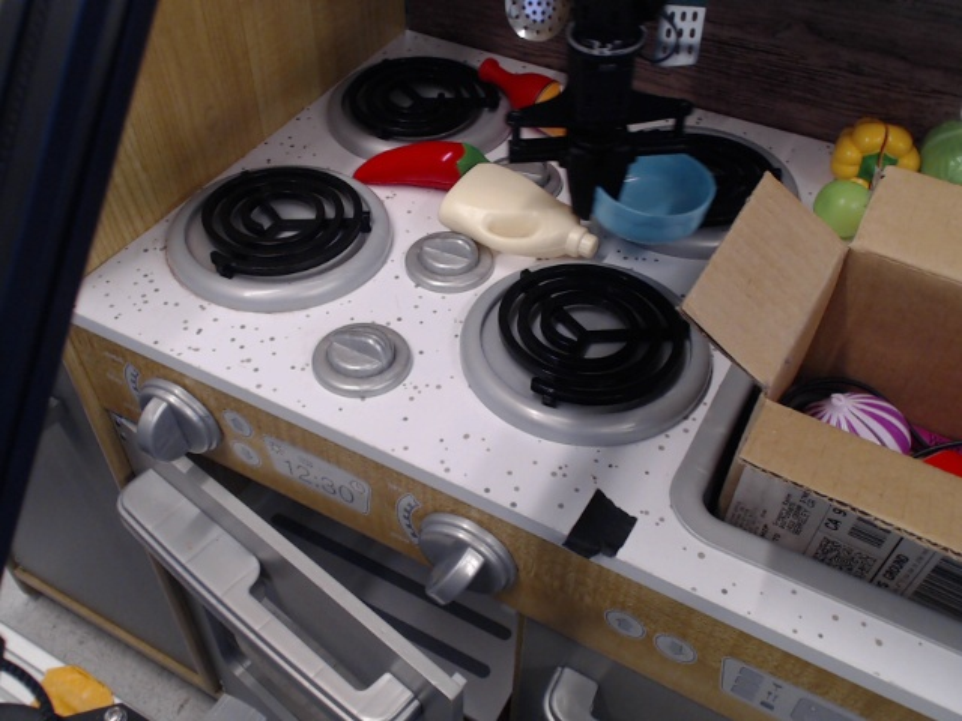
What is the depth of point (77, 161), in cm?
18.1
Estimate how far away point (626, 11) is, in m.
0.45
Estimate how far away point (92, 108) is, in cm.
18.0
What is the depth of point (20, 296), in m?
0.18
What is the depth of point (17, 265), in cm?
17.7
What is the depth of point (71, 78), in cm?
17.3
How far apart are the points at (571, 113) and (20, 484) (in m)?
0.38
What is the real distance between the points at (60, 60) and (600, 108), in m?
0.36
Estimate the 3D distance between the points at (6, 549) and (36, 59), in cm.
10.5
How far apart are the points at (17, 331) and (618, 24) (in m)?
0.35
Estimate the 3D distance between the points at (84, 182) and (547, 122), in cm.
34.8
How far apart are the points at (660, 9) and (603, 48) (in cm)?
3.7
